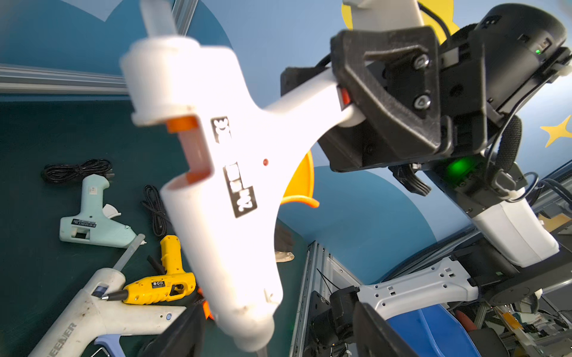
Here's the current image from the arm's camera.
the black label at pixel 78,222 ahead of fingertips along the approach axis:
0.19 m
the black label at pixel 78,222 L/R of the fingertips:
Left
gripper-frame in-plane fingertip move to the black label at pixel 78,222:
Left by 0.30 m and down by 0.08 m
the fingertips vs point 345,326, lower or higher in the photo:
Higher
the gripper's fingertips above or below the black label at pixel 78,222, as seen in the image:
Below
